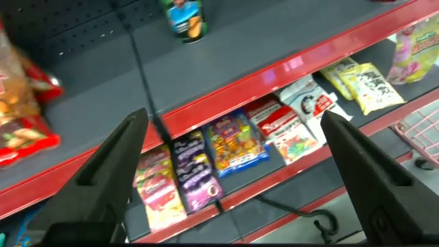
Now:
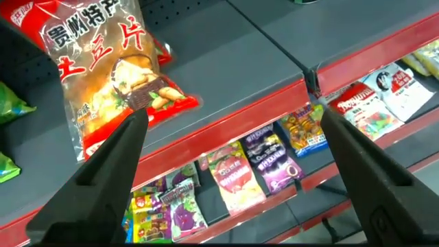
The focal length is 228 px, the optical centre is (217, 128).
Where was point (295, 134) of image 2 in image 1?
[220, 155]
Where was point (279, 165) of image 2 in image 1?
[202, 184]
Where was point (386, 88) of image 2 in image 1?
[308, 112]
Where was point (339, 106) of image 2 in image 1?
[264, 127]
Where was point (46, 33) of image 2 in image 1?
out of view
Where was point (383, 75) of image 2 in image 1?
[308, 99]
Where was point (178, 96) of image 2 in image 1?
[37, 136]
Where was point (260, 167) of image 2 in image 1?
[185, 185]
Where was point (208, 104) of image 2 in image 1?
[67, 143]
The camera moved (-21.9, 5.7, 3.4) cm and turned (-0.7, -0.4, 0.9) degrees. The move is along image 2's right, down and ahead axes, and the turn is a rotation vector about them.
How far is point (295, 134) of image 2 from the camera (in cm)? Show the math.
Same point in image 1: (220, 155)
Lens distortion: small
Without the rotation = (220, 155) rotated by (0.7, 0.4, -0.9) degrees = (222, 152)
Shift in x = 222 - 295 = -73 px
Pixels from centre = 222 - 217 = 5 px
Depth = (focal length * move right - pixels from centre * move ahead) / shift = (228 * (-21.9) - 5 * 3.4) / (-73) = (-4993.2 - 17) / (-73) = -5010.2 / (-73) = 68.6 cm
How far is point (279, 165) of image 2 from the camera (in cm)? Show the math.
Same point in image 1: (202, 184)
Lens distortion: small
Without the rotation = (202, 184) rotated by (0.7, 0.4, -0.9) degrees = (204, 181)
Shift in x = 204 - 279 = -75 px
Pixels from centre = 204 - 217 = -13 px
Depth = (focal length * move right - pixels from centre * move ahead) / shift = (228 * (-21.9) - (-13) * 3.4) / (-75) = (-4993.2 - (-44.2)) / (-75) = -4949 / (-75) = 66.0 cm
